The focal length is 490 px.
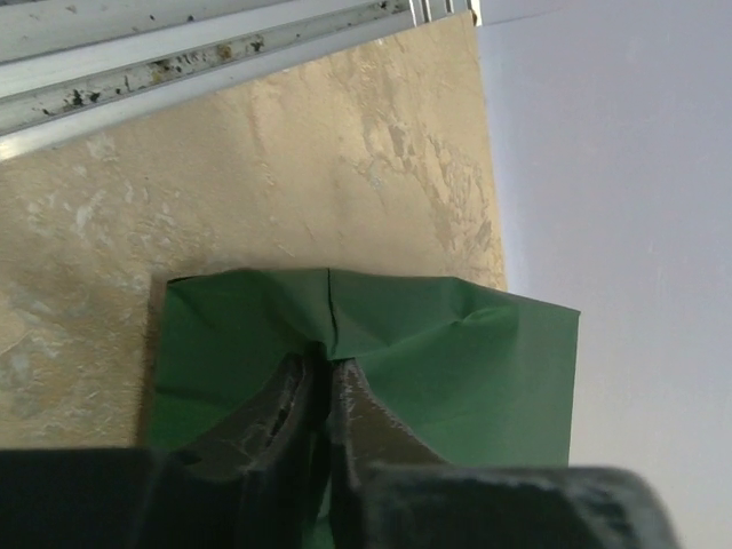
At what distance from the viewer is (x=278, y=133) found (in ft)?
0.70

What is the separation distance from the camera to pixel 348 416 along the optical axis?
93 mm

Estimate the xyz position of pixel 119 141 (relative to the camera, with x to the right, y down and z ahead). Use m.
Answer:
(-0.083, -0.045, 0.163)

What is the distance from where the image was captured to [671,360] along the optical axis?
387mm

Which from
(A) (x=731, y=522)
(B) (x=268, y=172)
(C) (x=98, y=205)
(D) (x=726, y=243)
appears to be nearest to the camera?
(C) (x=98, y=205)

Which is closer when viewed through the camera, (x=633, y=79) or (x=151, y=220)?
(x=151, y=220)

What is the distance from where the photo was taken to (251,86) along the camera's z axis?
201 millimetres

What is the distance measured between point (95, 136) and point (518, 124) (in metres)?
0.30

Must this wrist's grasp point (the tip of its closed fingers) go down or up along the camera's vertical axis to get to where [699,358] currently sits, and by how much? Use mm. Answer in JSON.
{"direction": "down", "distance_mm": 37}

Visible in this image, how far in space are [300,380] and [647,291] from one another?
342 millimetres

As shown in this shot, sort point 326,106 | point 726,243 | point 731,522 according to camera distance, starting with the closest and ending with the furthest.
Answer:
point 326,106, point 726,243, point 731,522

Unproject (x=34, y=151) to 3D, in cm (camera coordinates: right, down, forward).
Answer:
(-10.0, -3.7, 14.4)

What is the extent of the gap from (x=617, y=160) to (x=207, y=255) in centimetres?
28.8

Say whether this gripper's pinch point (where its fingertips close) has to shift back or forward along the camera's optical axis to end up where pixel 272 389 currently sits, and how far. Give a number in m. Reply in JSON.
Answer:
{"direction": "back", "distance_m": 0.040}

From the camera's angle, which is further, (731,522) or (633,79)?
(731,522)

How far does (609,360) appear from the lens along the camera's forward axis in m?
0.42

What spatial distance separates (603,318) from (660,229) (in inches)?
3.53

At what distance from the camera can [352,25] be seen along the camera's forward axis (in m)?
0.28

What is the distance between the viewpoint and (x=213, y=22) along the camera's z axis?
212mm

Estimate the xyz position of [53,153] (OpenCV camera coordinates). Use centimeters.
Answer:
(-9.7, -3.7, 14.8)

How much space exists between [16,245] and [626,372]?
0.43m

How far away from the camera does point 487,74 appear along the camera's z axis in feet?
1.20

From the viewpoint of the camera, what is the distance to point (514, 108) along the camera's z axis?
370mm

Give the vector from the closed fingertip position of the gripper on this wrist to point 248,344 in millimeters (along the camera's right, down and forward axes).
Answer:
(-26, -2, 14)

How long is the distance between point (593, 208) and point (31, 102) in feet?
1.15

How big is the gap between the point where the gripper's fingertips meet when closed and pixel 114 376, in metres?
0.08

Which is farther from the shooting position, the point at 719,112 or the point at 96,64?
the point at 719,112
